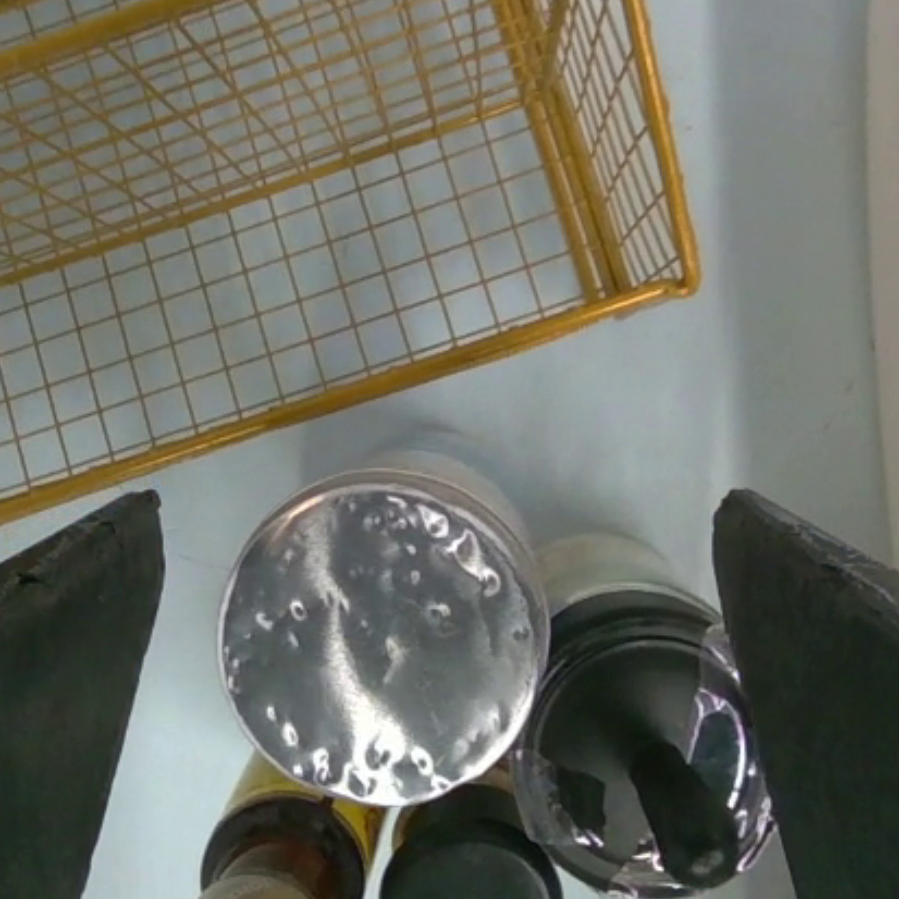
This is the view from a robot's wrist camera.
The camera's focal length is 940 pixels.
Q1. Not the length, the width: how wide is the silver-lidded jar at 384,606 in cm? Roughly is fine. Return JSON.
A1. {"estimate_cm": 6}

Q2. From the camera, how far is the silver-lidded jar at 384,606 in cm? Roughly is fine. Return JSON.
A2. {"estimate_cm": 16}

Q3. Let me know the depth of the small bottle at 288,852. (Unit: cm) Roughly is fine. Return JSON.
A3. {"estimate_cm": 19}

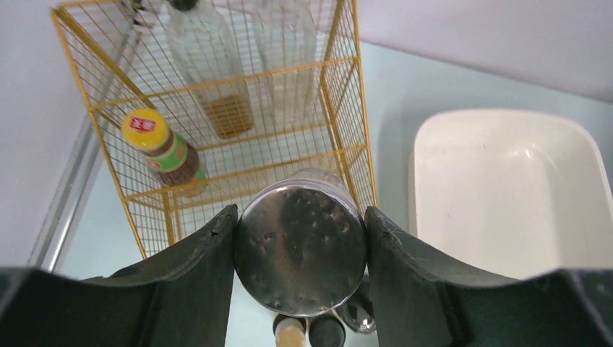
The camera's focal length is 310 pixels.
Q4. Not the length, the width: how wide is the small bottle at 169,155 in cm? Roughly is fine. Return JSON.
A4. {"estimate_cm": 4}

Q5. From the camera, how far is the silver-lidded jar at 298,251 in cm? Roughly is fine. Return JSON.
A5. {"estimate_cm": 13}

Q6. Let me know the depth of the small bottle at 169,155. (Unit: cm) Roughly is fine. Return JSON.
A6. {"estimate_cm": 28}

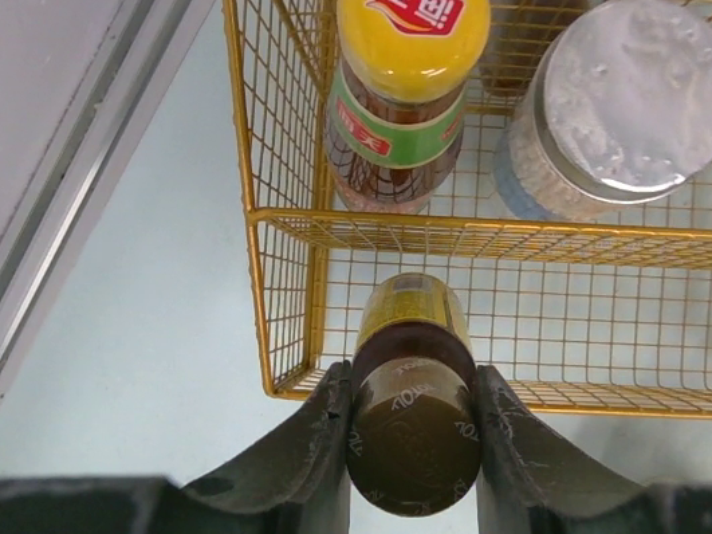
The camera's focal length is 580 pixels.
Q7. From the camera, how far is the white-lidded jar in cm? Roughly is fine. Return JSON.
A7. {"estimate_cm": 16}

Q8. Let me know the depth of the small bottle at 413,456. (Unit: cm) Roughly is fine. Return JSON.
A8. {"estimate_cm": 12}

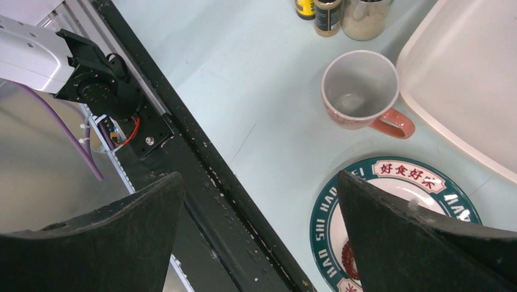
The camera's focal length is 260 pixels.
Q9. From the camera, how far is the pink-handled mug in cm? Roughly is fine. Return JSON.
A9. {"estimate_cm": 34}

